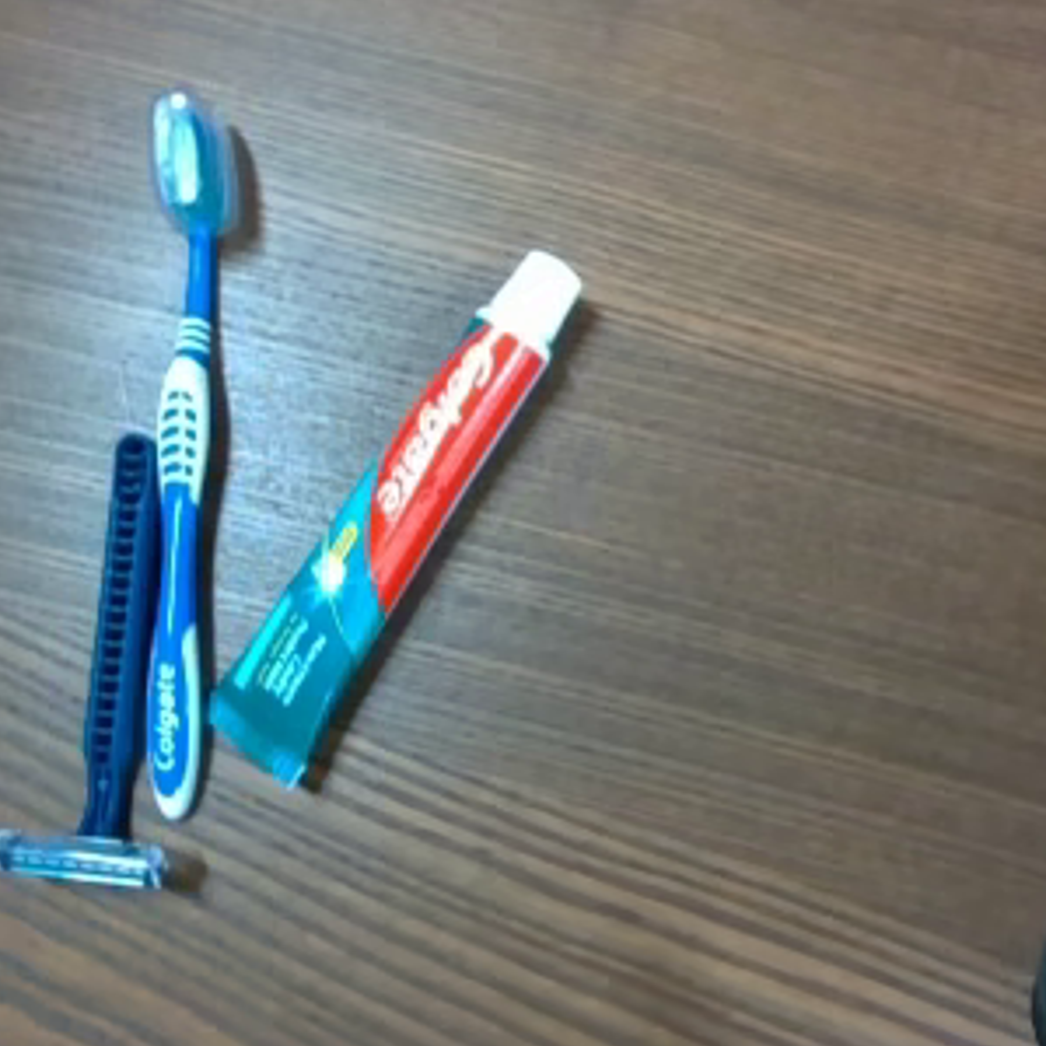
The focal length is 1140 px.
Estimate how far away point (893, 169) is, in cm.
29.5
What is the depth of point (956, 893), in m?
0.266
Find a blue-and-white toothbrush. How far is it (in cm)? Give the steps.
Pixel: (197, 187)
Edges: (190, 810), (194, 99)
Apparent size = √((194 − 190)² + (810 − 99)²) = 711 px
Real size ≈ 18.3 cm
Distance from the camera = focal length × real size ÷ apparent size = 1140 × 18.3 ÷ 711 = 29.3 cm
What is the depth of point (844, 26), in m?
0.303
